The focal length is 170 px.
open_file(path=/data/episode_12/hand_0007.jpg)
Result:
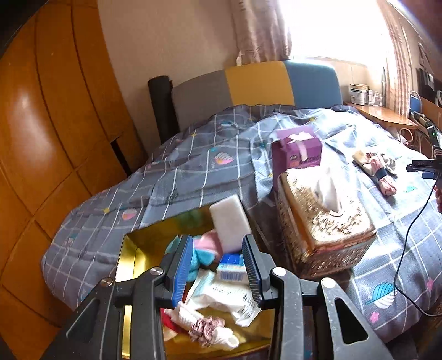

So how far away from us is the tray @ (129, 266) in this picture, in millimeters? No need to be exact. 314 mm.
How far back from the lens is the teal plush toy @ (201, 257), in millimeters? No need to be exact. 269 mm.
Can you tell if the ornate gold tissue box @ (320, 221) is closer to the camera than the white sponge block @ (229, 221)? Yep.
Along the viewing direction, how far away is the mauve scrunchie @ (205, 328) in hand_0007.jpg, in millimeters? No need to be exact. 163 mm.
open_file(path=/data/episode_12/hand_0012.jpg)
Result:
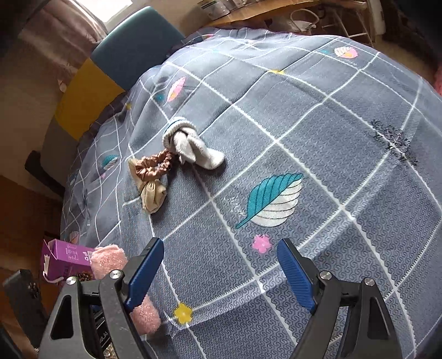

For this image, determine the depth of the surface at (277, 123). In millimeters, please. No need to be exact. 194 mm.
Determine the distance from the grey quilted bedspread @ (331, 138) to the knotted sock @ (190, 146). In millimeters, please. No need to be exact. 172 mm.
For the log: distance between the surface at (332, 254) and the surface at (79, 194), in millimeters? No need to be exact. 698 mm.
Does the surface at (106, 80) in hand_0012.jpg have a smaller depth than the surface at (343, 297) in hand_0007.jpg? Nope.
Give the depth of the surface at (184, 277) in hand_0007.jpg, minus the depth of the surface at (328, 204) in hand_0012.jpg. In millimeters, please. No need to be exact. -42 mm.
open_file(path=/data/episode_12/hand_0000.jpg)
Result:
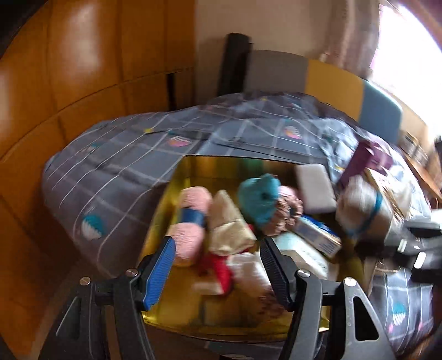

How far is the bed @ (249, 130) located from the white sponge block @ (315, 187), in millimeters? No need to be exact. 298 mm.
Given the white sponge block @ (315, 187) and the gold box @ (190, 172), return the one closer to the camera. The white sponge block.
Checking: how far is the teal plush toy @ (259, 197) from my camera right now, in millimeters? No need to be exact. 232 mm.
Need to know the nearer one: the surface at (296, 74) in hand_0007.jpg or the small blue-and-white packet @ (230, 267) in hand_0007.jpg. The small blue-and-white packet @ (230, 267) in hand_0007.jpg.
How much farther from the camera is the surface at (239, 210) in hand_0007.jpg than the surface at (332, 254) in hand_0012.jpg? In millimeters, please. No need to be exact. 180 mm.
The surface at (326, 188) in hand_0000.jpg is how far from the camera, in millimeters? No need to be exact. 241 mm.
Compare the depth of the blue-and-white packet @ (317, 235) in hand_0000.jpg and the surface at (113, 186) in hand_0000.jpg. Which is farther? The surface at (113, 186) in hand_0000.jpg.
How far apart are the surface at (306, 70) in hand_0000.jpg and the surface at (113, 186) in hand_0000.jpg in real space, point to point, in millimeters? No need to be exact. 1105 mm.
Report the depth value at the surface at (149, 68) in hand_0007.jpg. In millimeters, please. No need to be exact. 1000 mm.
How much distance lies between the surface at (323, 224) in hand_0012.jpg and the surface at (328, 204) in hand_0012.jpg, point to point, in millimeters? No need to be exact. 20 mm.
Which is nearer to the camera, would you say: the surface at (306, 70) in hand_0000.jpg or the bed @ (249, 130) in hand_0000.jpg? The bed @ (249, 130) in hand_0000.jpg.
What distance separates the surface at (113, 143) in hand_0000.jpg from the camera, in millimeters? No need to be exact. 468 mm.
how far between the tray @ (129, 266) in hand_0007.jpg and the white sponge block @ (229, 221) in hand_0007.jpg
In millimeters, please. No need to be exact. 240 mm.
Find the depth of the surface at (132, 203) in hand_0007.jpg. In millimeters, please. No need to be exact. 520 mm.
